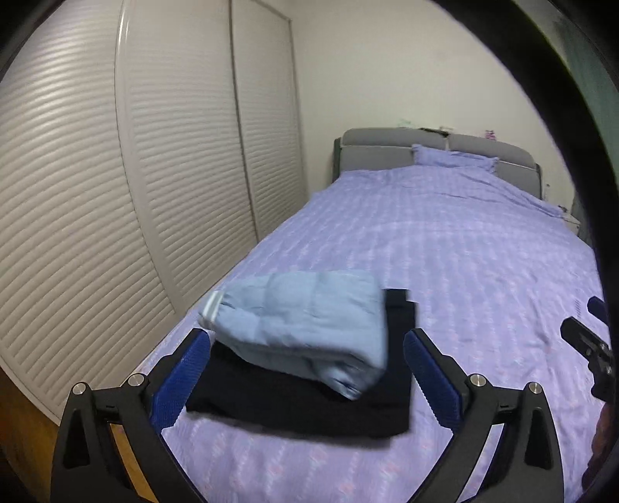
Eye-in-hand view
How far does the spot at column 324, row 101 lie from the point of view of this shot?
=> roughly 1789 mm
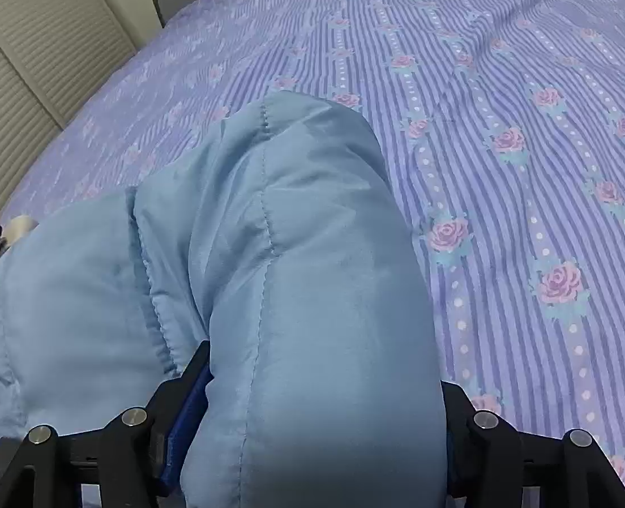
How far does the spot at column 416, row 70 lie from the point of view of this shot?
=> roughly 233 mm
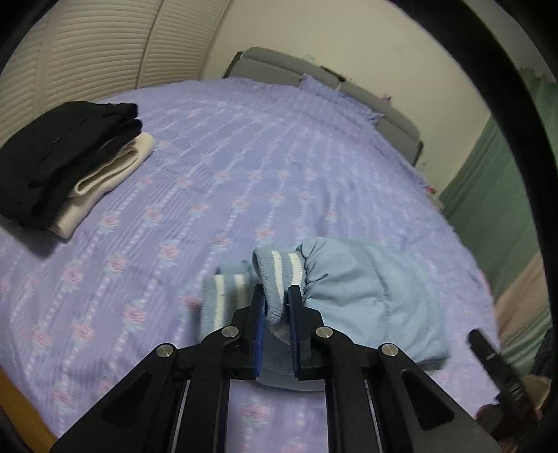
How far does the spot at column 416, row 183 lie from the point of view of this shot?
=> roughly 1259 mm
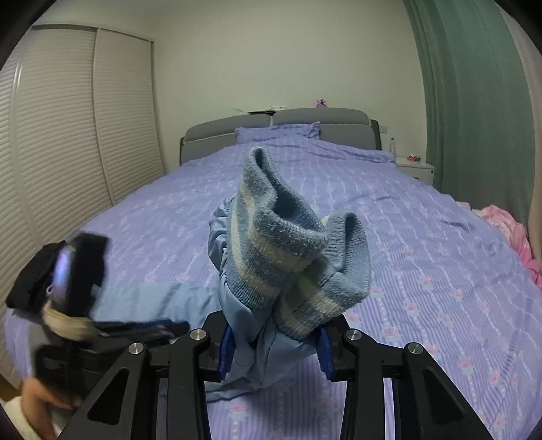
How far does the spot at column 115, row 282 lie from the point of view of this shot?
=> roughly 378 mm
